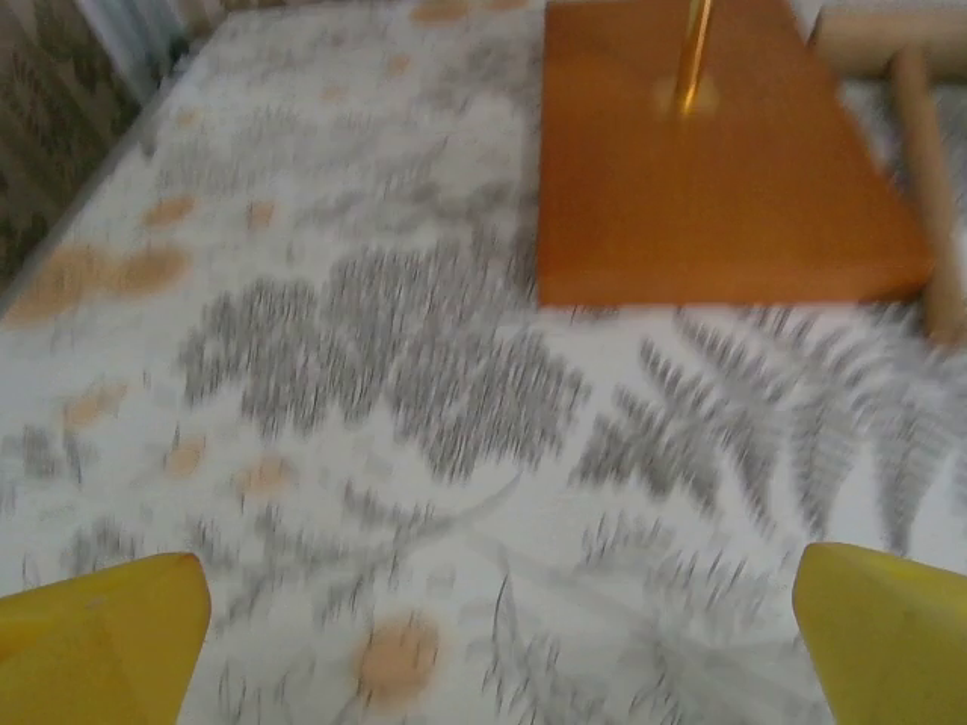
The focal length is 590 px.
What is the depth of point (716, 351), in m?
0.185
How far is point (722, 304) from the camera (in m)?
0.194
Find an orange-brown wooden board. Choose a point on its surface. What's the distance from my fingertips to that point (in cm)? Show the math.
Where the fingertips would meet: pixel (499, 578), depth ≈ 9.4 cm
Orange-brown wooden board: pixel (753, 200), depth ≈ 20.0 cm
Ahead = object depth − fingertip depth = 20.0 − 9.4 = 10.6 cm
Right of the fingertips ≈ 8.9 cm
Down from the fingertips ≈ -9.0 cm
Distance = √(ahead² + right² + down²) = √(10.6² + 8.9² + (-9.0)²) = 16.5 cm
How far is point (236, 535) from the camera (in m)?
0.165
